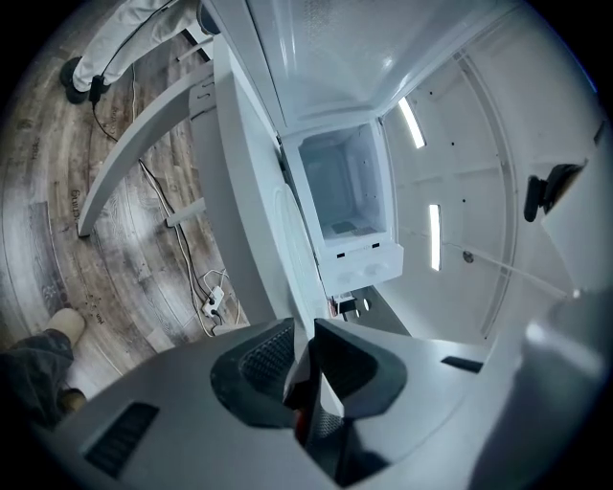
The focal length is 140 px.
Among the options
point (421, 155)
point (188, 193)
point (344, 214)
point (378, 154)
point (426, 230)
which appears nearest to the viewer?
point (378, 154)

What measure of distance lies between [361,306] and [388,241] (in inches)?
213.68

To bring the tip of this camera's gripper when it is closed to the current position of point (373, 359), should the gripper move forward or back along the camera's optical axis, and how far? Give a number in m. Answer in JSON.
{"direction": "back", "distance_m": 0.057}

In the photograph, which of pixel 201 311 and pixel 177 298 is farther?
pixel 201 311

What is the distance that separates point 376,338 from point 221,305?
113.6cm

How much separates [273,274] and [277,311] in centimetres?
3.6

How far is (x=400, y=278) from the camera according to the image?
3847 mm

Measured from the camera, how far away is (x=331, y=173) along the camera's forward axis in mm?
524

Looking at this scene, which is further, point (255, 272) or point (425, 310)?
point (425, 310)

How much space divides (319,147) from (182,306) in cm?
101.6

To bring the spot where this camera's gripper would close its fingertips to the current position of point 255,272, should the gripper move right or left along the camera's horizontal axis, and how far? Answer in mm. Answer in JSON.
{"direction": "left", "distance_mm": 56}

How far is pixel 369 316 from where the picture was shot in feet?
14.803

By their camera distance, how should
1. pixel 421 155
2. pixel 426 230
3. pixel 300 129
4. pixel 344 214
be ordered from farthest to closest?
1. pixel 426 230
2. pixel 421 155
3. pixel 344 214
4. pixel 300 129

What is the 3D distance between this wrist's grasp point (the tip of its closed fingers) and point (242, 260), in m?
0.084

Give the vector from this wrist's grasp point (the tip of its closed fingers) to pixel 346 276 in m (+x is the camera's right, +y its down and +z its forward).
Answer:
(0.103, 0.025, 0.267)

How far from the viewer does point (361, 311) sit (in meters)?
4.910

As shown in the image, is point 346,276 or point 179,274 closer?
point 346,276

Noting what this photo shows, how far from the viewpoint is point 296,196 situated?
332 millimetres

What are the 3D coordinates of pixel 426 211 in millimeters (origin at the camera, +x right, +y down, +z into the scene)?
(2939, -857, 2838)

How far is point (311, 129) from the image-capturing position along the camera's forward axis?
0.837ft

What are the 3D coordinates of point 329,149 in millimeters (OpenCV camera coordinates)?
(94, -371, 482)

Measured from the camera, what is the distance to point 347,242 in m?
0.377

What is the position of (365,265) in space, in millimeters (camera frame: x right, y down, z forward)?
(161, 49, 367)

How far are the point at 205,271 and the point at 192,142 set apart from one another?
43.78 inches

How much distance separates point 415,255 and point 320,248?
169.16 inches

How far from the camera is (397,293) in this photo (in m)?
3.478

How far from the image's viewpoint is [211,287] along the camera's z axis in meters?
0.881
